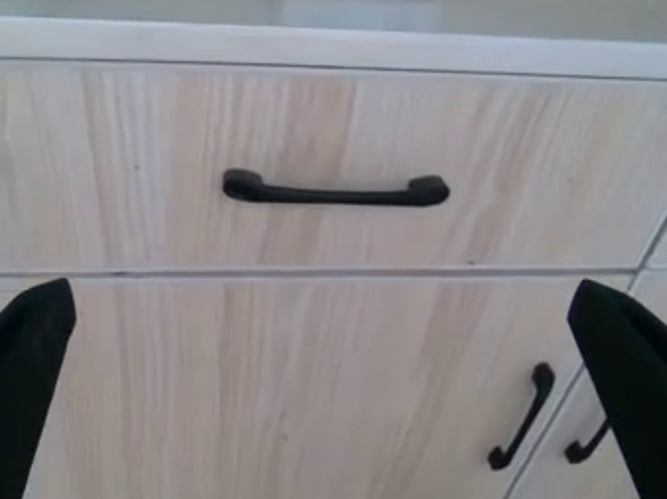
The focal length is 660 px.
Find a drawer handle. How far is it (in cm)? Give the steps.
Pixel: (336, 192)
Opposite edges: (221, 184), (448, 193)
Apparent size = sqrt((448 - 221)^2 + (193 - 184)^2) = 227 px
Actual size: about 13.3 cm
Depth = focal length * actual size / apparent size = 660 * 13.3 / 227 = 38.7 cm
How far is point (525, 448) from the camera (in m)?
0.596
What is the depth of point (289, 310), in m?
0.450
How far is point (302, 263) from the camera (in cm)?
42.4
